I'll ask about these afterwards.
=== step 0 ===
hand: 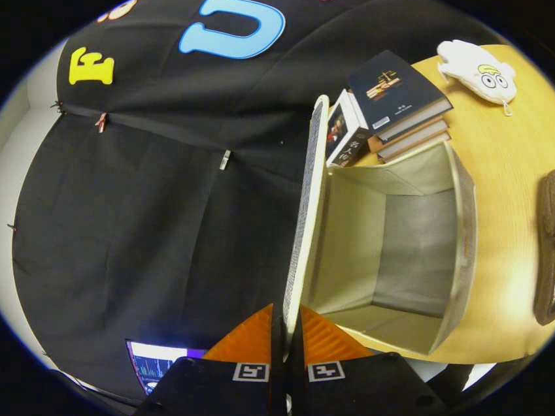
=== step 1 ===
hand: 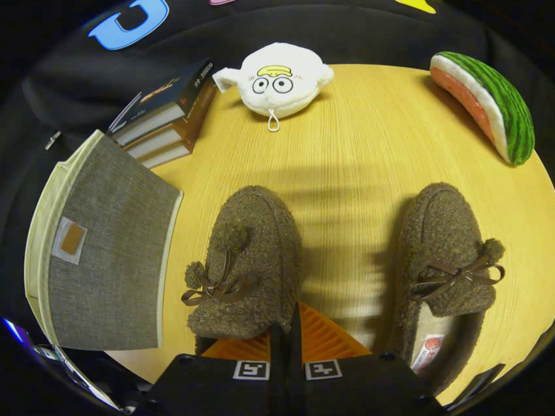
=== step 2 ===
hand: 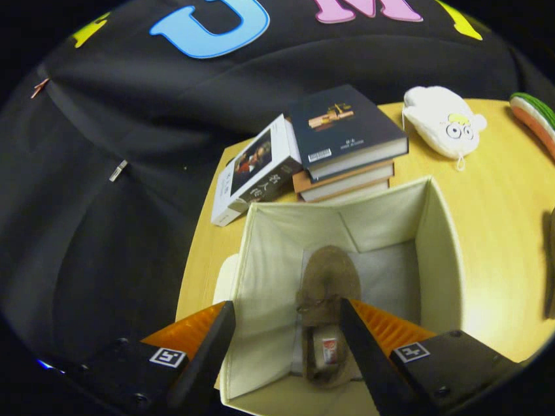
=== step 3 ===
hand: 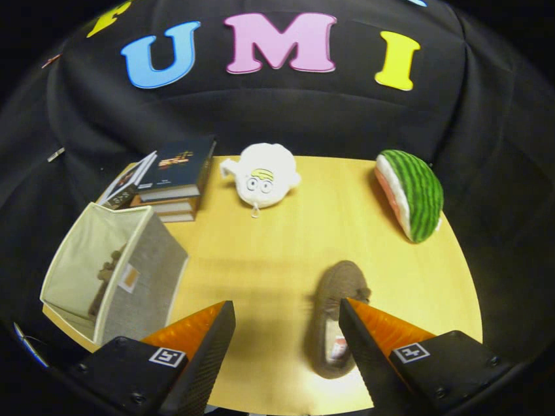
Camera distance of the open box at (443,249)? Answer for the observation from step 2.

That's 5.7 in.

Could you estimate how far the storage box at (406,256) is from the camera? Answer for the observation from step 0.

I'd say 13.4 in.

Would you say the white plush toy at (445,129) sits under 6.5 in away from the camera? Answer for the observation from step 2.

No.

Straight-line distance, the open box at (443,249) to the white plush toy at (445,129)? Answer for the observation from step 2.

My estimate is 11.5 in.

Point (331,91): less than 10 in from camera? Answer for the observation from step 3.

No.

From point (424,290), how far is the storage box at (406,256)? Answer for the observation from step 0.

About 3.4 in apart.

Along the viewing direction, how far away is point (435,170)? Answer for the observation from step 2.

Somewhere near 13.1 in.

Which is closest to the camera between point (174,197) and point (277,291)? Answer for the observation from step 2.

The nearer one is point (277,291).

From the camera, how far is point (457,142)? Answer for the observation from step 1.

It's roughly 8.7 in from the lens.

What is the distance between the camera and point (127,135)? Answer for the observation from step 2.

Estimated at 26.3 in.

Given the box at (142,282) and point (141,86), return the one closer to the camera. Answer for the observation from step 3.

It's the box at (142,282).

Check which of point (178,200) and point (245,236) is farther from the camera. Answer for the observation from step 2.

Point (178,200), by depth.

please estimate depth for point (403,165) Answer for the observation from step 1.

The camera is 9.2 in from point (403,165).

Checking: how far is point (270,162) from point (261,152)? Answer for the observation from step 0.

About 3.1 in.

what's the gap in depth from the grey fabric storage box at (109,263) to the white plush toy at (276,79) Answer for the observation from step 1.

Approximately 3.8 in.

